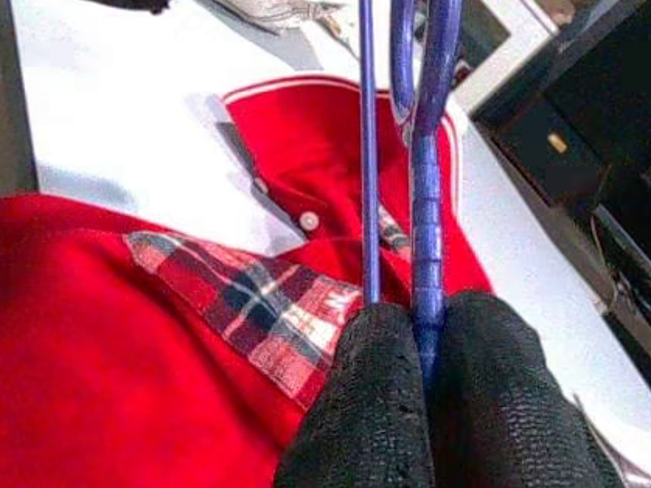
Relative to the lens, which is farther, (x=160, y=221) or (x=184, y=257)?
(x=160, y=221)

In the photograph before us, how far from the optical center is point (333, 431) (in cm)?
6.5

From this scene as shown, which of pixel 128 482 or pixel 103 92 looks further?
pixel 103 92

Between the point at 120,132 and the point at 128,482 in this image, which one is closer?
the point at 128,482

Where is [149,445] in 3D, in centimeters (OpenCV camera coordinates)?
(-5.3, 6.2, 19.6)

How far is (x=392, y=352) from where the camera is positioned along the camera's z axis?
0.076 metres

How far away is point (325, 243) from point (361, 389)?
0.842 ft

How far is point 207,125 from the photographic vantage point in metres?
0.393

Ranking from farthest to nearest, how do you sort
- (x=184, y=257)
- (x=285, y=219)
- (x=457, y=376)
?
(x=285, y=219) → (x=184, y=257) → (x=457, y=376)

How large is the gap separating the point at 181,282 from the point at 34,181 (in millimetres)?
86

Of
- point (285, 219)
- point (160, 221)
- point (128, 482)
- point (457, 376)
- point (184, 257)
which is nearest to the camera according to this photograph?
point (457, 376)

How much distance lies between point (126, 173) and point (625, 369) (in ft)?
2.109

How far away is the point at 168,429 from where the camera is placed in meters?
0.202

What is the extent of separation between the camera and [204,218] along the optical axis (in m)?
0.329

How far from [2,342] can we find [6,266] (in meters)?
0.029

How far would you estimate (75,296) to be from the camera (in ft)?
0.708

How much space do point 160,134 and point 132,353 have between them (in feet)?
0.565

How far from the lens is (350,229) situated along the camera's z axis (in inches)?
14.15

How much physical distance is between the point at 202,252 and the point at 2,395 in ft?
0.280

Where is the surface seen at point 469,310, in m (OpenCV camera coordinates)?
(0.020, 0.009, 0.085)

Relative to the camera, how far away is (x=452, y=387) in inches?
2.96

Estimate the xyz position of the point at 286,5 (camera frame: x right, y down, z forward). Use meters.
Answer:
(-0.032, -0.201, 0.541)

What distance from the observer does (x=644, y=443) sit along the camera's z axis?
1.819 ft
